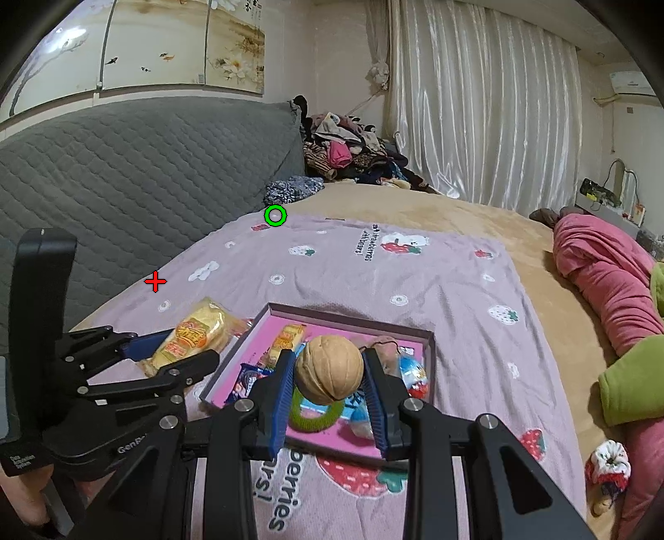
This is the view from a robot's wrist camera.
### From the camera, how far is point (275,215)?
about 0.944 metres

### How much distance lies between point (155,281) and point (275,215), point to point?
about 0.528 metres

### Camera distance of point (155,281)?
about 0.559 metres

